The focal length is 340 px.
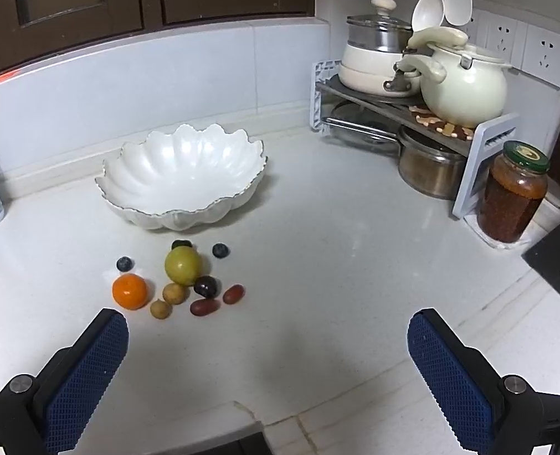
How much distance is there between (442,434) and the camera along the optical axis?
10.36 inches

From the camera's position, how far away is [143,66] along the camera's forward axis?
1.861 feet

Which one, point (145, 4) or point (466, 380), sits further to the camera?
point (145, 4)

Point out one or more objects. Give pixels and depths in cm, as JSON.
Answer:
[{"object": "jar", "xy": [513, 194], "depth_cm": 41.3}]

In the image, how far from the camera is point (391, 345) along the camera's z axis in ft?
1.15

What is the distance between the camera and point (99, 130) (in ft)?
1.98

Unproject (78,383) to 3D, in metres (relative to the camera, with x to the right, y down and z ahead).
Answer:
(-0.053, 0.043, 0.073)

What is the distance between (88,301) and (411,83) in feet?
2.10

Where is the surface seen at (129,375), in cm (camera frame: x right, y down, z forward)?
(-15.9, 16.1, 31.6)

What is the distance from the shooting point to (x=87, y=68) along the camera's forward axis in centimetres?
51.8

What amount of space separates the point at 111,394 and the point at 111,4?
2.219 ft

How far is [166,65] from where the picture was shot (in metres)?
0.59

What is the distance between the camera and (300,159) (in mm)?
667

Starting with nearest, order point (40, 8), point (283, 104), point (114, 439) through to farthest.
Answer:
point (114, 439)
point (40, 8)
point (283, 104)

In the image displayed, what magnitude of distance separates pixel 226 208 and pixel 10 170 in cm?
50.8

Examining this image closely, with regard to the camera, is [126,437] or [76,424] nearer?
[76,424]

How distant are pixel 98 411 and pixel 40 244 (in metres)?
0.33

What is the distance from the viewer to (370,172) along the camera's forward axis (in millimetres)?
633
